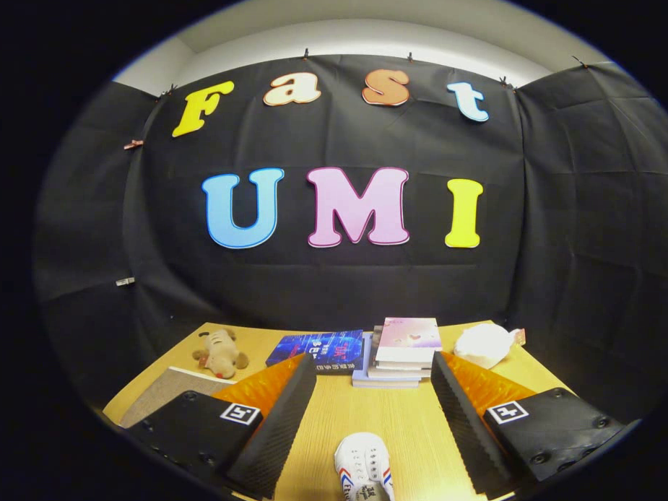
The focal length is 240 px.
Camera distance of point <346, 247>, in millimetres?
829 mm.
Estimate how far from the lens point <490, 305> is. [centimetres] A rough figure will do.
85 cm.
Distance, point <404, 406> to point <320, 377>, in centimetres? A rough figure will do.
23 cm.
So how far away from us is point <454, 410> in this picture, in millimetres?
75 mm.
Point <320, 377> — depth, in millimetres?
532 mm.
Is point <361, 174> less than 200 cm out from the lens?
Yes.
